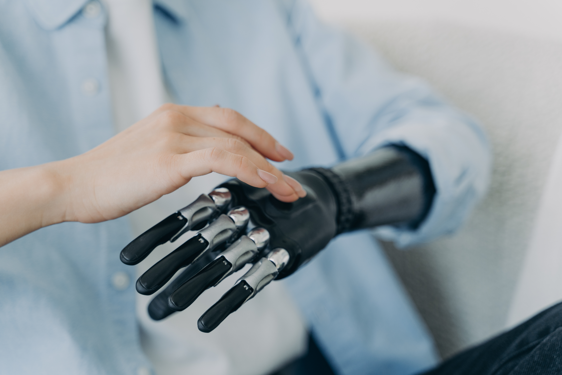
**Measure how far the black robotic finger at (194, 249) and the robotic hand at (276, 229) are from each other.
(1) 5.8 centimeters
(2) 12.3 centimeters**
(1) 5.8 centimeters

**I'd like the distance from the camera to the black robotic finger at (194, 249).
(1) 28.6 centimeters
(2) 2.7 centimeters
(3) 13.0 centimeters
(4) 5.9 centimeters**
(1) 28.6 centimeters

